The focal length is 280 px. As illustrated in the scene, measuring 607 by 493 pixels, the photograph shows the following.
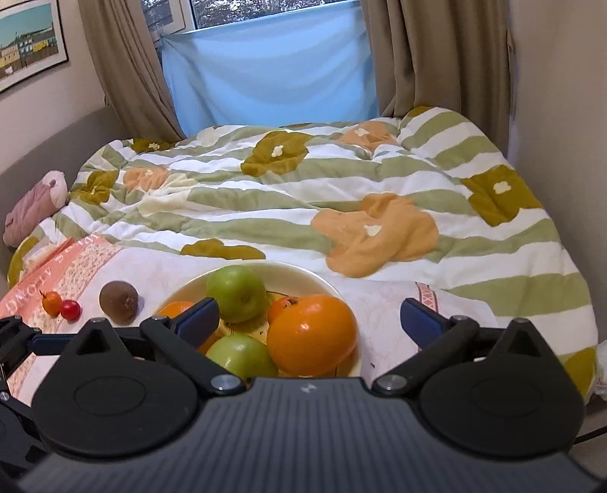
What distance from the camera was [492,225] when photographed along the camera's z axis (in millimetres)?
535

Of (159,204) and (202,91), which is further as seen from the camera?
(202,91)

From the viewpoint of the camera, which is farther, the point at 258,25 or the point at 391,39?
the point at 258,25

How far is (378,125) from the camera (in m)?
1.036

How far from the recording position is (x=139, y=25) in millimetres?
1017

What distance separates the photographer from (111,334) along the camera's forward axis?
2.72 inches

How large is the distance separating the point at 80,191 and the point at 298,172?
100.3cm

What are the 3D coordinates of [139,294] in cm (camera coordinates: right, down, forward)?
(-21.0, 7.7, 30.7)

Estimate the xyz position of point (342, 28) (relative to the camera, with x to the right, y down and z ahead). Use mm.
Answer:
(165, -962, 1068)

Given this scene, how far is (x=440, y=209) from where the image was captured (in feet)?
1.918

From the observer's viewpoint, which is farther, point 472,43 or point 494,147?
point 472,43

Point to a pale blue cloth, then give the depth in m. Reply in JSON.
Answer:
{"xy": [269, 64], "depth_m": 1.243}

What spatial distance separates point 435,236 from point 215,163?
80.3cm

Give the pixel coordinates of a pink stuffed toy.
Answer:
[32,206]

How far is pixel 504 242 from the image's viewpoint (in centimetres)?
47.2

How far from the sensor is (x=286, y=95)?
1.326m

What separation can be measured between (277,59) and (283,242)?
107.8 cm

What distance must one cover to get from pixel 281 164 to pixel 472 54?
918mm

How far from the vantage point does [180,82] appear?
1.364 meters
